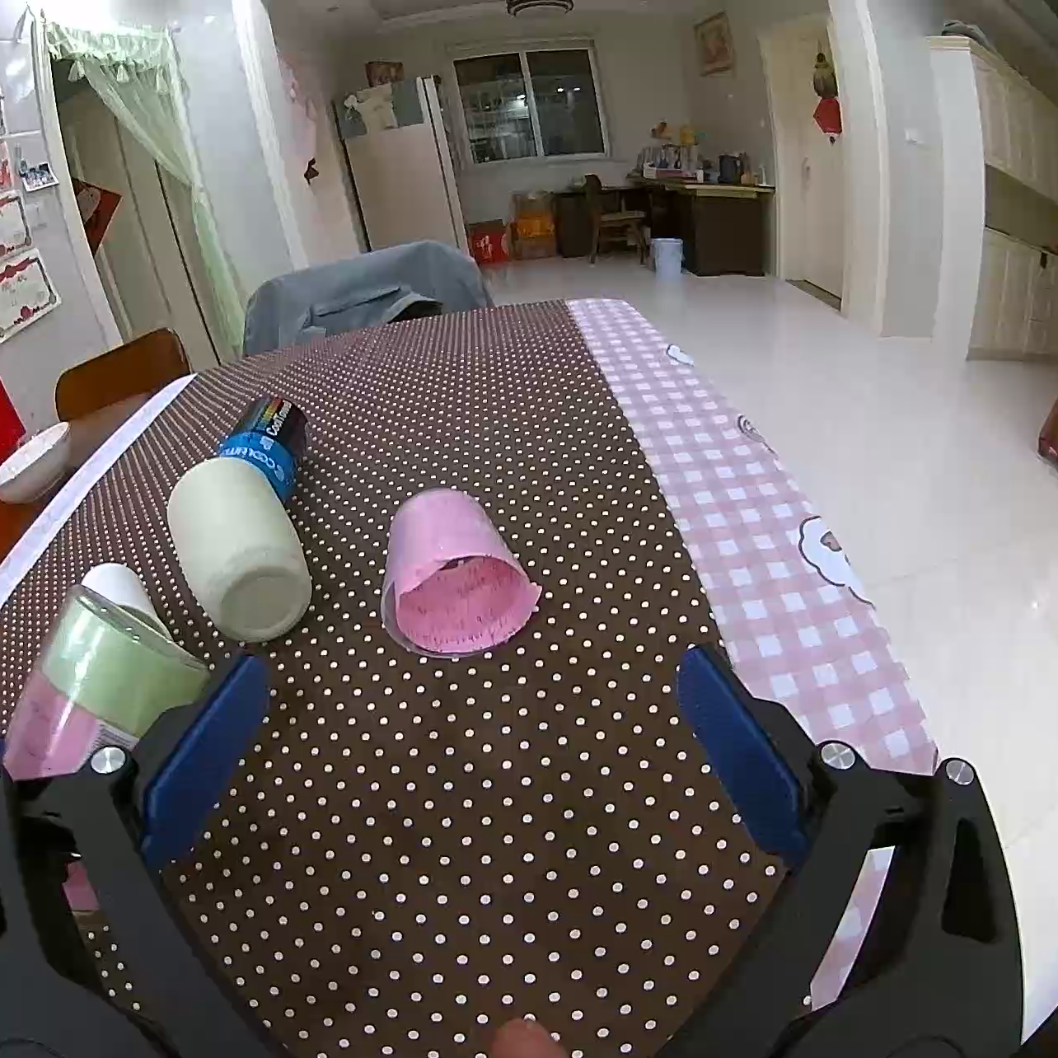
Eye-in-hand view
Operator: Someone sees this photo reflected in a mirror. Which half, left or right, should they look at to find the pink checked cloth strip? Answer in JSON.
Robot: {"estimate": "left"}
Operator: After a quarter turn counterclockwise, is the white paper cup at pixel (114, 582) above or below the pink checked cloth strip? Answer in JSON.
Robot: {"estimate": "below"}
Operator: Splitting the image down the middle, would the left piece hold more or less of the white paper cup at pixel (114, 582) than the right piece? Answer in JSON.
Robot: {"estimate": "more"}
